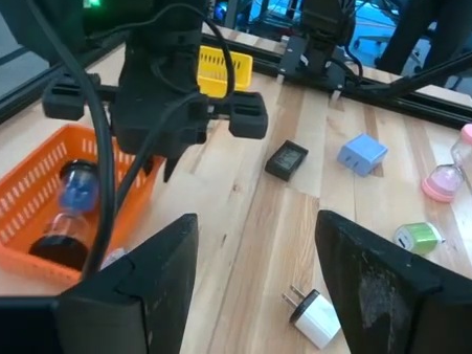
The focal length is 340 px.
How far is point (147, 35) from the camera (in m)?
0.227
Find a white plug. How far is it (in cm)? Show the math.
Location: (315, 321)
Endpoints: (297, 327), (323, 298)
Apparent size = sqrt((323 - 297)**2 + (327 - 298)**2) = 39 px
Actual size ~ 3.2 cm
Depth = focal length * actual size / apparent size = 340 * 3.2 / 39 = 27.9 cm
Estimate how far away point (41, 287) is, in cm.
27.6
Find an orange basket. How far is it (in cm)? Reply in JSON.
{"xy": [1, 223], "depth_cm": 29.0}
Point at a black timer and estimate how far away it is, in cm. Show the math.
Location: (283, 164)
Endpoints: (275, 153), (297, 167)
Apparent size = sqrt((297 - 275)**2 + (167 - 153)**2) = 26 px
Actual size ~ 3.5 cm
Depth = focal length * actual size / apparent size = 340 * 3.5 / 26 = 45.8 cm
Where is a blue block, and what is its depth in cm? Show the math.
Location: (361, 154)
Endpoints: (346, 143), (377, 164)
Apparent size = sqrt((377 - 346)**2 + (164 - 143)**2) = 37 px
Actual size ~ 4.9 cm
Depth = focal length * actual size / apparent size = 340 * 4.9 / 37 = 45.0 cm
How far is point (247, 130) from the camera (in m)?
0.279
